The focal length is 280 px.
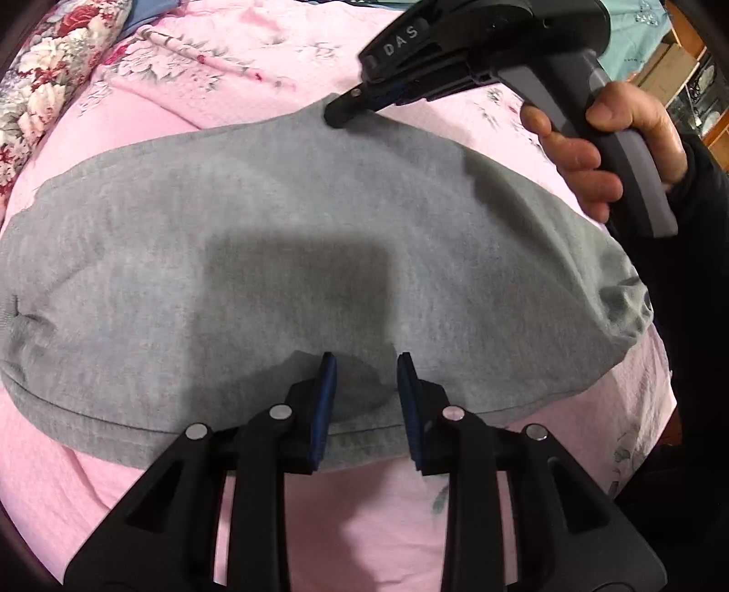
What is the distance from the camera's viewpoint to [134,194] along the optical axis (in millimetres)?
114

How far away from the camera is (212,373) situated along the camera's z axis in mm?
104

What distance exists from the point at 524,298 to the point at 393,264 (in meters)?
0.092

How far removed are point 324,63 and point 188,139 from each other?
0.642 feet

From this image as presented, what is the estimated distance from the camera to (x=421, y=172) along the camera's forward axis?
17.5 cm

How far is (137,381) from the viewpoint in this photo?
0.292 ft

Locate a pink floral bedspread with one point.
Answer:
(136, 119)

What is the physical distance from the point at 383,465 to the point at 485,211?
0.571 ft

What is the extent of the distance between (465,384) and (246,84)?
305mm

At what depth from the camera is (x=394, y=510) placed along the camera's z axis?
0.108 m

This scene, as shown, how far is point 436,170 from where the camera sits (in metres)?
0.179

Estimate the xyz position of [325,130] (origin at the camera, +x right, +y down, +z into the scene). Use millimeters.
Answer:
(-26, -109, 167)

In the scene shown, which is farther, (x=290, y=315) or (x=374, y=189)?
(x=374, y=189)

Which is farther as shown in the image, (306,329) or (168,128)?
(168,128)

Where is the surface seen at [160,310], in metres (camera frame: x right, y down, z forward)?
(-0.095, 0.010, 0.104)

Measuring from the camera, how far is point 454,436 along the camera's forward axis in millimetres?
68

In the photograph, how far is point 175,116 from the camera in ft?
0.549

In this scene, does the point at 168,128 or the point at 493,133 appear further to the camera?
the point at 493,133
